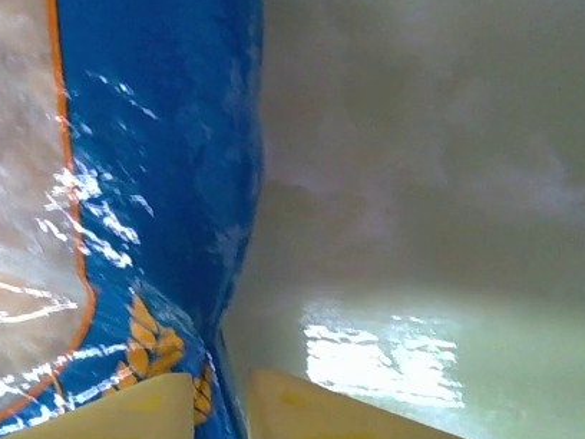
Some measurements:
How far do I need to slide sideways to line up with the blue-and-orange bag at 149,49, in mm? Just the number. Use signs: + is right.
-15
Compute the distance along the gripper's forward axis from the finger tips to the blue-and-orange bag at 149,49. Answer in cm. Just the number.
5.0
